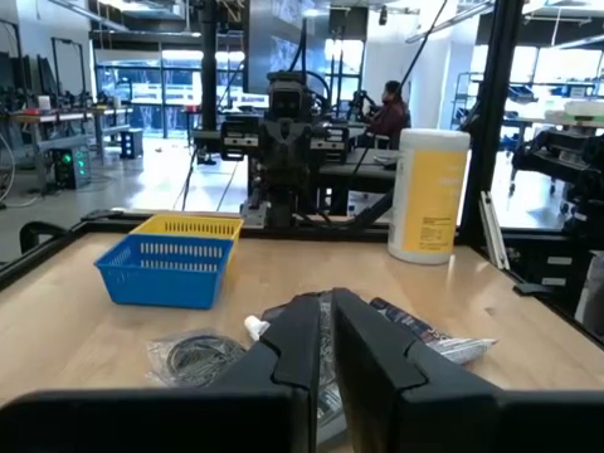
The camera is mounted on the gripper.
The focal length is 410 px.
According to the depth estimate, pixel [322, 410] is 35 cm from the camera.
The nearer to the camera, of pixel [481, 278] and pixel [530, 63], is pixel [481, 278].
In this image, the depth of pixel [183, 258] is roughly 59 cm.
